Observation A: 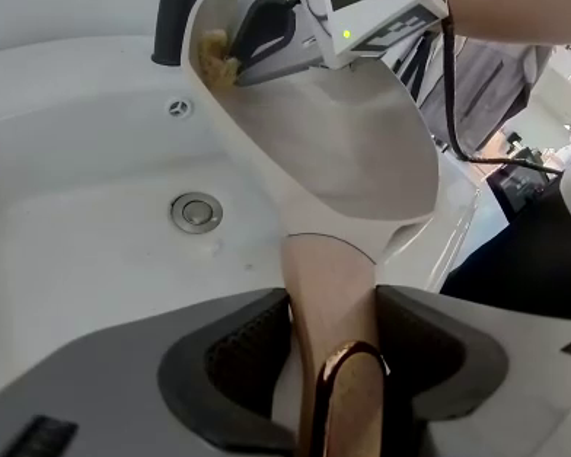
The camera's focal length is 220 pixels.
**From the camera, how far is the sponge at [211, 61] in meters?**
0.158

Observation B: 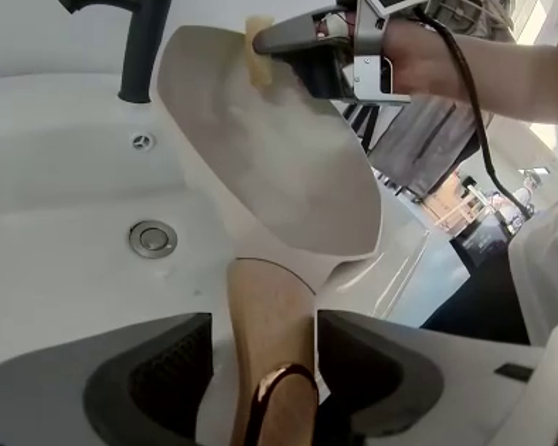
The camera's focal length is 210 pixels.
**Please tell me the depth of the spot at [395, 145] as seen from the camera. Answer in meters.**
0.698

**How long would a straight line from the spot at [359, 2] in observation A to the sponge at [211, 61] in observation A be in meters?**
0.137

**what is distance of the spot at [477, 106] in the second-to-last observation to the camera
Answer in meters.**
0.476

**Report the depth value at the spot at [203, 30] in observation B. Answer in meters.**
0.167

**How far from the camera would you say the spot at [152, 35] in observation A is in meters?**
0.208

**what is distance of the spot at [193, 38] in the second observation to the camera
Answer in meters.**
0.166

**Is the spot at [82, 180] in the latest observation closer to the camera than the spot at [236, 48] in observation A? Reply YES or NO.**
NO

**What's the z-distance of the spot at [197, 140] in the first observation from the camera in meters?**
0.256

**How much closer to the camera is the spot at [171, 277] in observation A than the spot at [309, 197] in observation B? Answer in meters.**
0.091

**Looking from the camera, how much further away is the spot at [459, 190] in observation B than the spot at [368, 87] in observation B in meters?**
2.491

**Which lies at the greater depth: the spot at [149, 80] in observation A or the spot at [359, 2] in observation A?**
spot at [149, 80] in observation A

